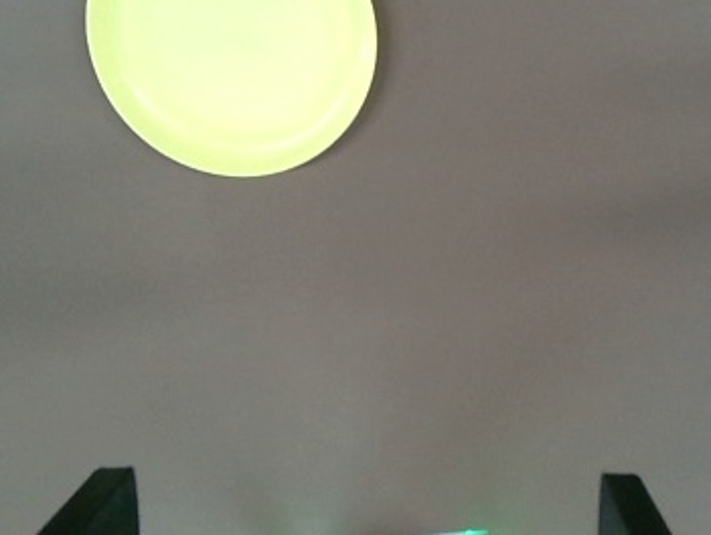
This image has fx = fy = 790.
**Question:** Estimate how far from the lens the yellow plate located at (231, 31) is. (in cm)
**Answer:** roughly 50.9 centimeters

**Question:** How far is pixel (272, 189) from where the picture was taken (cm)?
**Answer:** roughly 56.1 centimeters

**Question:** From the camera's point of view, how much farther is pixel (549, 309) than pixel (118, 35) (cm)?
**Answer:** roughly 7.7 centimeters

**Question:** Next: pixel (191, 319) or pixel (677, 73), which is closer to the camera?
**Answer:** pixel (677, 73)

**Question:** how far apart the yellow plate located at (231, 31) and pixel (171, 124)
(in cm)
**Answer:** roughly 7.7 centimeters

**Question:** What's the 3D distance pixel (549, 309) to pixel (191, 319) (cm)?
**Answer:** roughly 27.2 centimeters

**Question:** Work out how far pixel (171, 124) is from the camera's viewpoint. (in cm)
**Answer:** roughly 53.8 centimeters

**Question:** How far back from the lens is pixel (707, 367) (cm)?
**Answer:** roughly 60.3 centimeters

